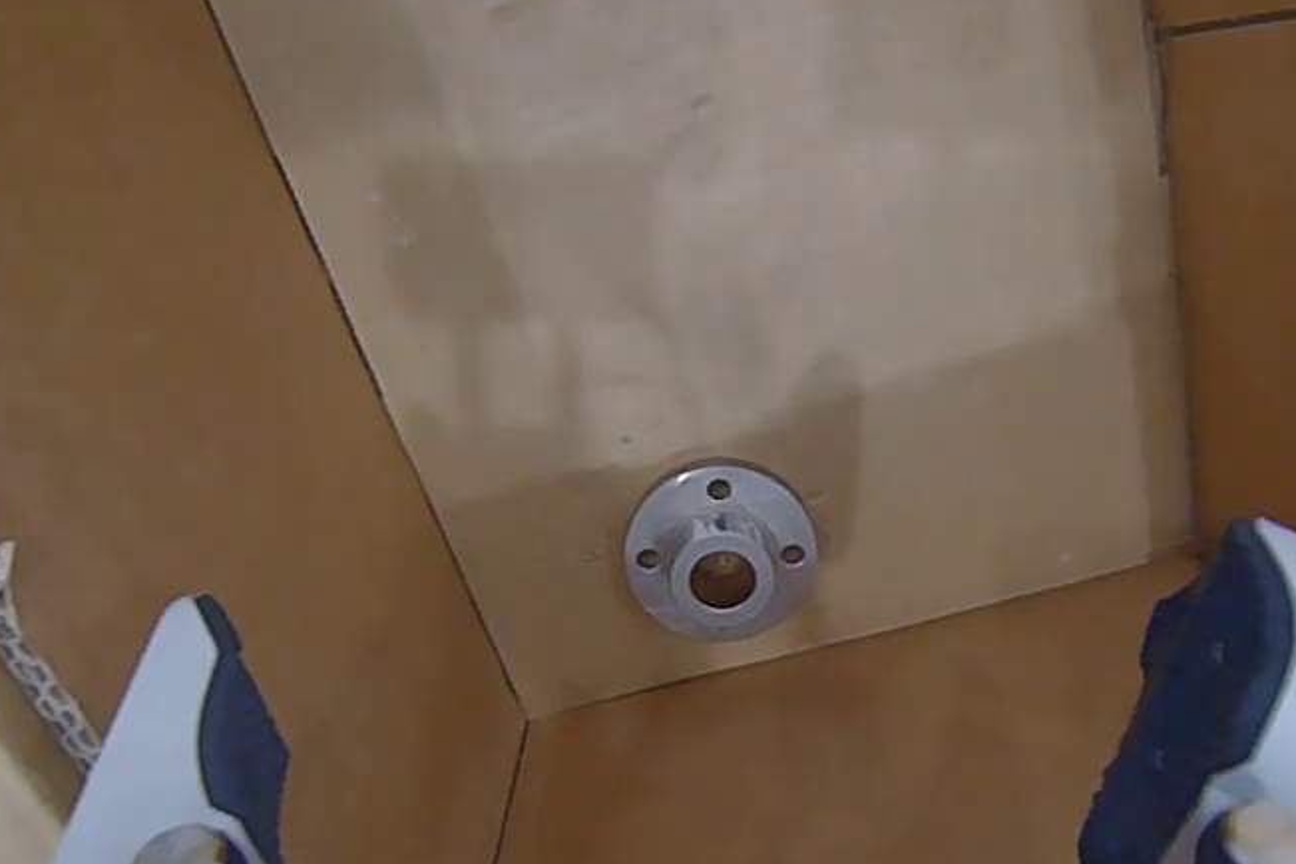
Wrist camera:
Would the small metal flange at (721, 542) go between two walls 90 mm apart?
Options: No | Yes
Yes
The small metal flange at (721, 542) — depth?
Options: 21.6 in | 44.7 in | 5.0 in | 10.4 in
10.4 in
